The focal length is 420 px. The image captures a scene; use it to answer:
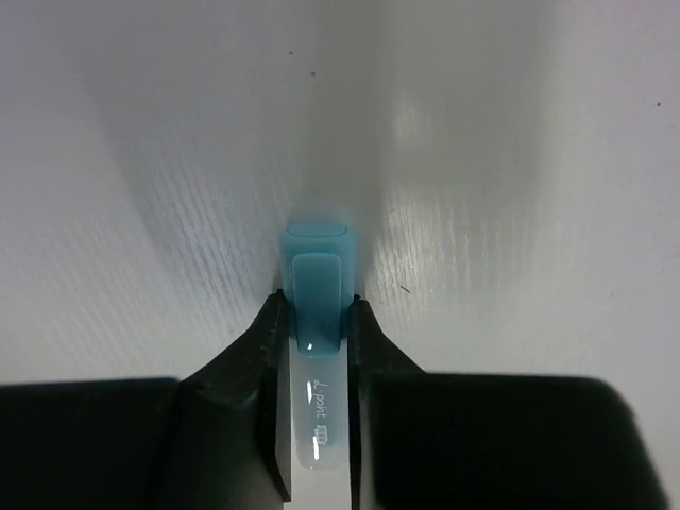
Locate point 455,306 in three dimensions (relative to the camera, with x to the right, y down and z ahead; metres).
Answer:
(0.041, 0.019, 0.155)

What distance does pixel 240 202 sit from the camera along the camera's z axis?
13.0cm

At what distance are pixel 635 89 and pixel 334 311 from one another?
0.111 meters

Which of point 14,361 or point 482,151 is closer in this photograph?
point 482,151

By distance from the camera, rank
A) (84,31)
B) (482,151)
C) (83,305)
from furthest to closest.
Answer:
(83,305), (482,151), (84,31)

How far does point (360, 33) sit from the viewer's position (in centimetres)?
10.7

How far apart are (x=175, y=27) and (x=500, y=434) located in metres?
0.116

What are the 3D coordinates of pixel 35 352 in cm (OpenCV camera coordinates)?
(-11.7, 3.7, 15.6)

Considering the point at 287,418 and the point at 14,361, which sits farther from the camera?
the point at 14,361

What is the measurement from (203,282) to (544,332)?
131mm

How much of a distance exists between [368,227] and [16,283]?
121mm

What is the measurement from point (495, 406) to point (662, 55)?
5.12 inches

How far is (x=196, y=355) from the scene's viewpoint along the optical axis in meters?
0.161

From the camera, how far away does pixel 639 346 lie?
17.1cm

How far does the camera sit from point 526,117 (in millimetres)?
121

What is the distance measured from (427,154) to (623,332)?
115 millimetres

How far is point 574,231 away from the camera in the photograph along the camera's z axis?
141mm

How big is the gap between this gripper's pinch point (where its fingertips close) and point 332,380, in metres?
0.030

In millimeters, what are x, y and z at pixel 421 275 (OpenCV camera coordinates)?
(27, 7, 147)

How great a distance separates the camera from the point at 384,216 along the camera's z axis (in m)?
0.135

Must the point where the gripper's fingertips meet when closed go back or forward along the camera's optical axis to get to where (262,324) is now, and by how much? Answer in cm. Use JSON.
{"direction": "back", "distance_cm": 3.6}

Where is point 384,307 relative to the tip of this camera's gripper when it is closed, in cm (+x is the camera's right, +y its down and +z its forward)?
(2.2, 0.1, 0.5)

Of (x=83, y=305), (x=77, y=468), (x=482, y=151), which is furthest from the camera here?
(x=83, y=305)

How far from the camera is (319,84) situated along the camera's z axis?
4.46 inches

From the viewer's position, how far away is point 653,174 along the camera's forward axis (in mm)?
132

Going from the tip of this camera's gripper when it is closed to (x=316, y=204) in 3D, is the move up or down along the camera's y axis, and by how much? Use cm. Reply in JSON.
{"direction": "up", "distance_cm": 3.5}

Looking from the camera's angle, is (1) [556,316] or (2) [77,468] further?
(1) [556,316]
